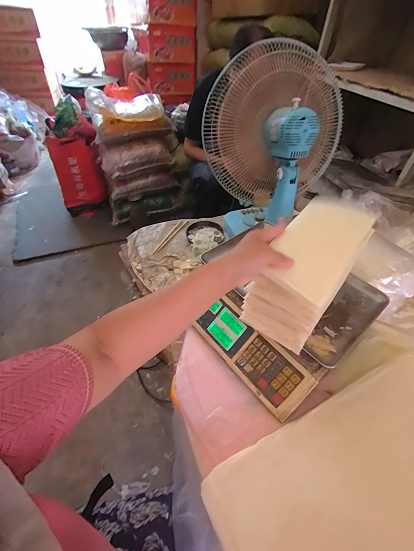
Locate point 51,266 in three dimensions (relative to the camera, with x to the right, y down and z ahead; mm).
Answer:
(-880, -48, 1487)

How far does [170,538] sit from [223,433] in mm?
172

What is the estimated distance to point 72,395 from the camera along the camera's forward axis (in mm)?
247

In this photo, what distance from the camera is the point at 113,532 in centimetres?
42.1

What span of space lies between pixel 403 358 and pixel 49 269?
159.7cm

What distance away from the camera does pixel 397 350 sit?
21.85 inches

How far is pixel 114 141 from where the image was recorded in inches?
59.17

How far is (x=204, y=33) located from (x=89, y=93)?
126.0 cm

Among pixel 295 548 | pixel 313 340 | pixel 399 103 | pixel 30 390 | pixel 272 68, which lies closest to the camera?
pixel 30 390

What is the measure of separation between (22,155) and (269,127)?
2.397 meters

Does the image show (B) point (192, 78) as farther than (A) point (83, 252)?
Yes

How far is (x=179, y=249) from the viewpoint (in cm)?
88.9

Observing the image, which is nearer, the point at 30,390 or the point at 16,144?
the point at 30,390

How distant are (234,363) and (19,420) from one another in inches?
14.86

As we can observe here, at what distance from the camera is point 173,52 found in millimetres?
1974

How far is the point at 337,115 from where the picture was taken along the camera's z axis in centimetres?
79.2

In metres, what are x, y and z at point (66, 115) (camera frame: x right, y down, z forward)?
(-0.734, -0.833, 1.370)

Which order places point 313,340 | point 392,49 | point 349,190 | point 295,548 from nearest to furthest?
point 295,548 < point 313,340 < point 349,190 < point 392,49

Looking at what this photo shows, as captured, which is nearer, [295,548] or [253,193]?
[295,548]

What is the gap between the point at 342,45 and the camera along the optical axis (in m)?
1.367

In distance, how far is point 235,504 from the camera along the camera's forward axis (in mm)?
356

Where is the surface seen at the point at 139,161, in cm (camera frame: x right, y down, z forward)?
(-39.7, -67.2, 155.3)

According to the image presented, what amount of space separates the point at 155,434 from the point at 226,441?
57.8cm
